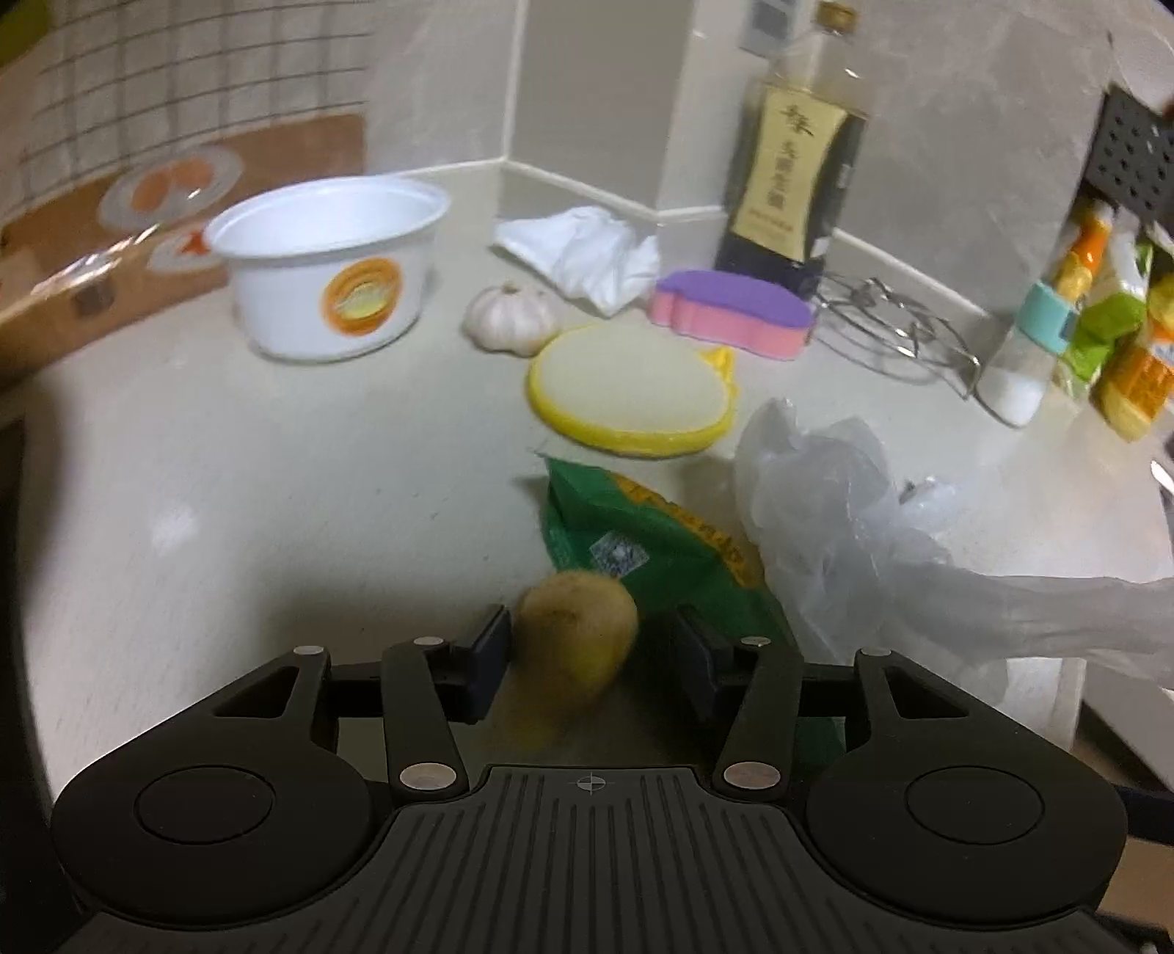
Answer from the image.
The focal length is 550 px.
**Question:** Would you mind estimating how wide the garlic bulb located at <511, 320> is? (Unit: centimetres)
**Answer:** 5.3 centimetres

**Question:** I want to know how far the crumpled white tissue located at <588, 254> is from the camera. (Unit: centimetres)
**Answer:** 35.7 centimetres

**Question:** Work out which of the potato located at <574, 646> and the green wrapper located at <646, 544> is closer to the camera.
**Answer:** the potato

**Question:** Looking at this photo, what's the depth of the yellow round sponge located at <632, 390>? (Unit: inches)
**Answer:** 10.9 inches

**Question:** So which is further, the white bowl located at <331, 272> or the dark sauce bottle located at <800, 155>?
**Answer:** the dark sauce bottle

